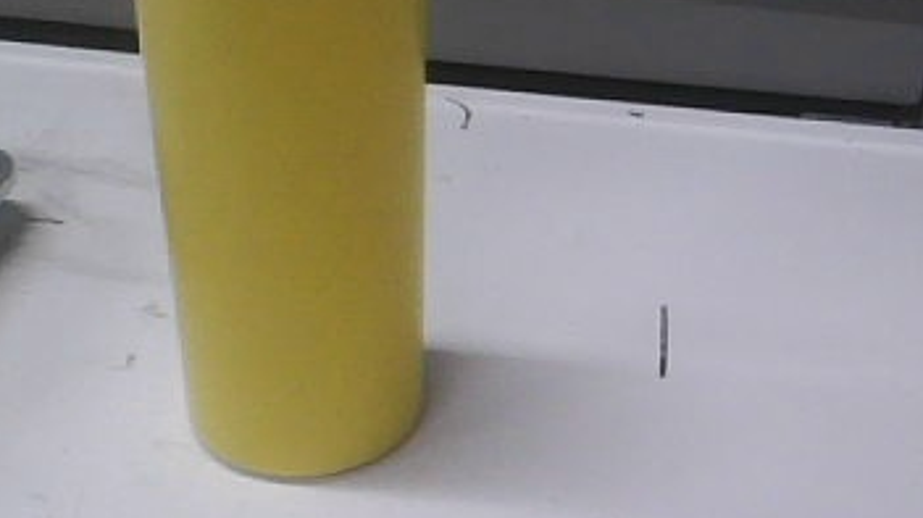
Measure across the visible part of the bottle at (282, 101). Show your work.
Physical span: about 5.9 cm
Edges: (150, 106), (423, 96)
Apparent span = sqrt((423 - 150)^2 + (106 - 96)^2) = 273 px
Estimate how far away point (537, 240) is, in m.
0.440
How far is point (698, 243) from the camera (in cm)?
44.6
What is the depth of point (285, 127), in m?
0.273
